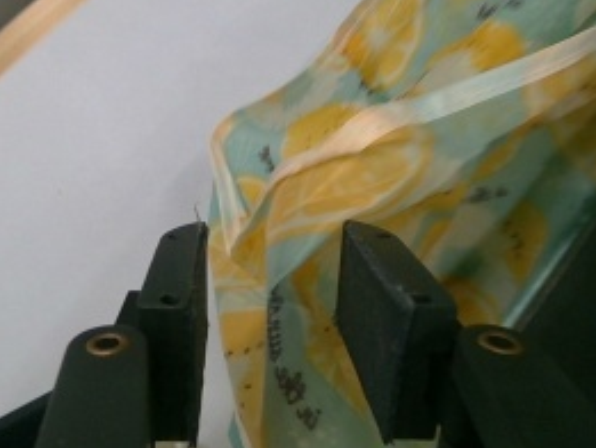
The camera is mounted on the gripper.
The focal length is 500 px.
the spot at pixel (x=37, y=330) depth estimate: 21.1 cm.
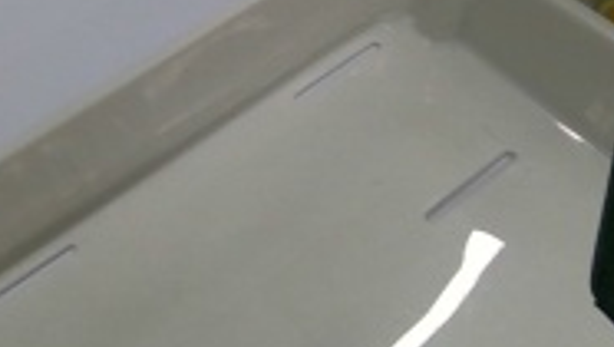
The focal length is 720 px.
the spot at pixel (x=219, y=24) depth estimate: 19.5 cm.
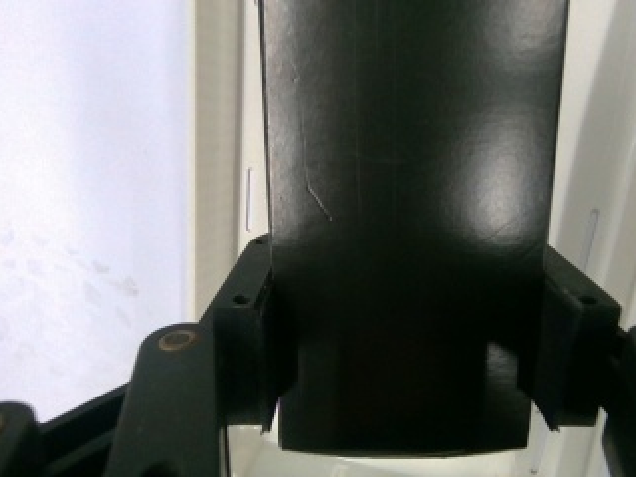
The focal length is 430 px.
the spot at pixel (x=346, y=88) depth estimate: 7.3 cm.
